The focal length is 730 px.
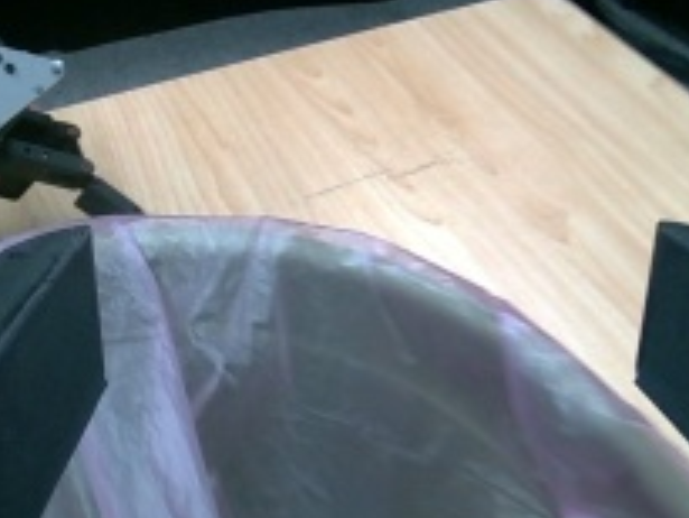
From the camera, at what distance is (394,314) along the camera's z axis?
17.2cm

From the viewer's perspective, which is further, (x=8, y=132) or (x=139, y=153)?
(x=139, y=153)

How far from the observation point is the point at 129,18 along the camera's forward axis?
1392 mm

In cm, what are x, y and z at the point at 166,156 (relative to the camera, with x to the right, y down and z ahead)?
(-11.9, -6.9, 47.9)

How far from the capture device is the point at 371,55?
22.19 inches

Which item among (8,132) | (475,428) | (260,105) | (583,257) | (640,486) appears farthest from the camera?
(260,105)

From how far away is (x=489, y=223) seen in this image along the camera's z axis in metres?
0.456

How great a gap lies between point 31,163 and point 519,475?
0.297 m

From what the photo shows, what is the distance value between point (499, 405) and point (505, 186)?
331mm

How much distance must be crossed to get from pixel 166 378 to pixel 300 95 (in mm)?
378

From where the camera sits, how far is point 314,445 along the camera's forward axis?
0.193m

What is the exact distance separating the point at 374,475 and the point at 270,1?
1.435 metres

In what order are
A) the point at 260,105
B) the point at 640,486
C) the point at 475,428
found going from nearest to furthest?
1. the point at 640,486
2. the point at 475,428
3. the point at 260,105

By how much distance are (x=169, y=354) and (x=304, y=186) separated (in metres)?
0.295

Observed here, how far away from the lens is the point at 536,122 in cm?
52.1

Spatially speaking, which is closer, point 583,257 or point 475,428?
point 475,428

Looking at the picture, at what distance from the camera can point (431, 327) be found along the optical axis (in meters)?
0.167

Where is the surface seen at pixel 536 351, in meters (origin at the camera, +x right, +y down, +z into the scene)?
(0.040, 0.019, 0.156)

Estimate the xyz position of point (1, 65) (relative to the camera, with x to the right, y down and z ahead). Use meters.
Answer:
(-0.149, -0.084, 0.305)

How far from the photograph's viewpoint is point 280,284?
7.00 inches

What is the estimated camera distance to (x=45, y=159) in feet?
1.215

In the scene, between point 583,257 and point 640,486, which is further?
point 583,257

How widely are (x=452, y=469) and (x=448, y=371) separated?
0.026m
